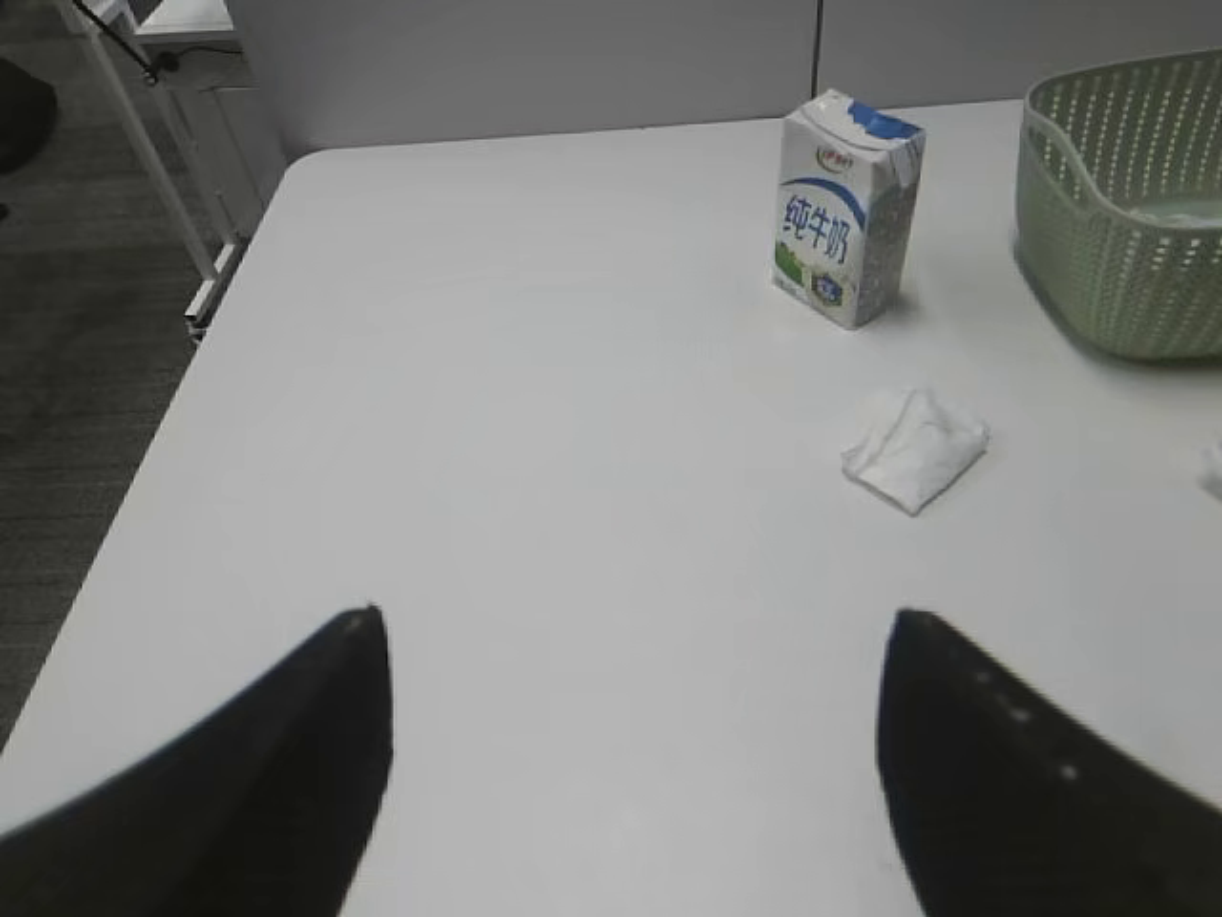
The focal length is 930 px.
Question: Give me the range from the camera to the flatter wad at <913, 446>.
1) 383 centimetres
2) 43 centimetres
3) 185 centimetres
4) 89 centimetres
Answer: 2

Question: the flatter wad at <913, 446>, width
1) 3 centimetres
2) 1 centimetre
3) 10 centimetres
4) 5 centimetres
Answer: 4

